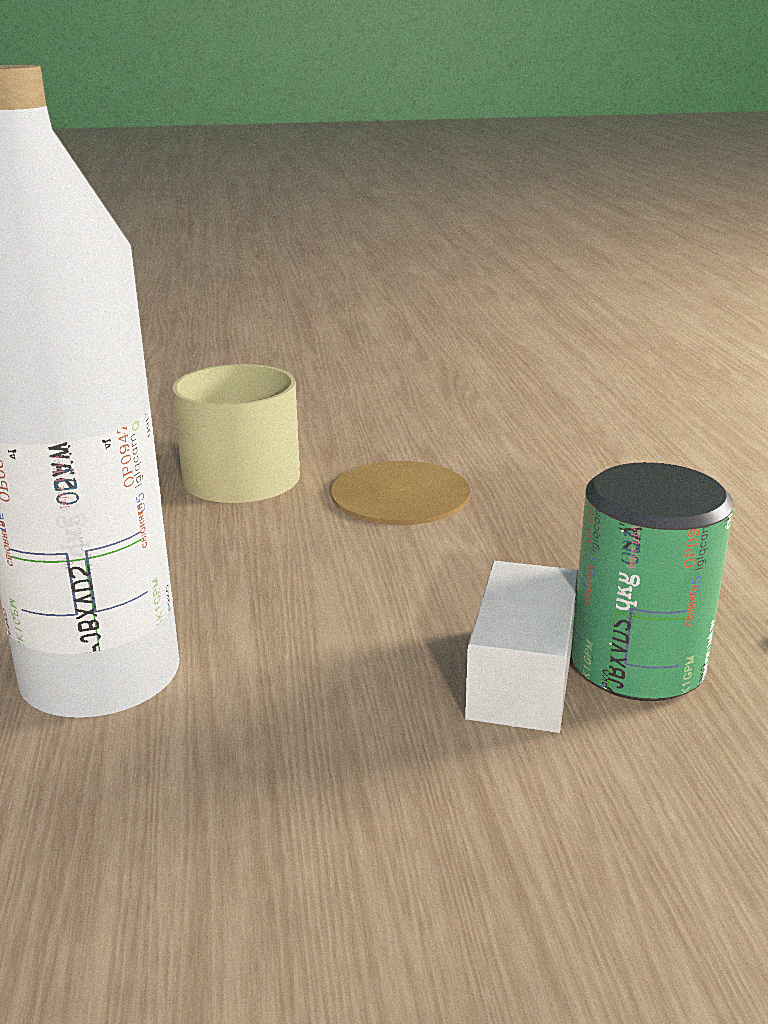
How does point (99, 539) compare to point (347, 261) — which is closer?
point (99, 539)

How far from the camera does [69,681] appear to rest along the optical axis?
1.728 feet

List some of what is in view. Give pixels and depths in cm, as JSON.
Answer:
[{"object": "box", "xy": [522, 647], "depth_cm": 50.9}, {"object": "mug", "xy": [237, 434], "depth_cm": 74.1}]

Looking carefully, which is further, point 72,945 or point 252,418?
point 252,418

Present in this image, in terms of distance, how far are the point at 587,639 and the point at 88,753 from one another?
264 millimetres

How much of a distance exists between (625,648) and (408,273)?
95.8 cm

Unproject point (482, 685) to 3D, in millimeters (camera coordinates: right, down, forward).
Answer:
(50, 88, 520)

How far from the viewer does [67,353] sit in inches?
17.86

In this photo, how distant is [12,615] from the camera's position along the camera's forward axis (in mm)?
522

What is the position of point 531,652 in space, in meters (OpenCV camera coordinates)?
(0.073, 0.069, 0.505)

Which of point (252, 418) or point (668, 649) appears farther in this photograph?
point (252, 418)

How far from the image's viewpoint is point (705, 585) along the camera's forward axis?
51.6cm

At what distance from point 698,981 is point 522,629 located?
18.5 cm

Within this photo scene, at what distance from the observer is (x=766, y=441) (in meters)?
0.86

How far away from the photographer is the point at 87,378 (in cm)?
46.3

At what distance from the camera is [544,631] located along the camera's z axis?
521mm

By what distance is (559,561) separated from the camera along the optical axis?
26.83 inches

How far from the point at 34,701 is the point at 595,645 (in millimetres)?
299
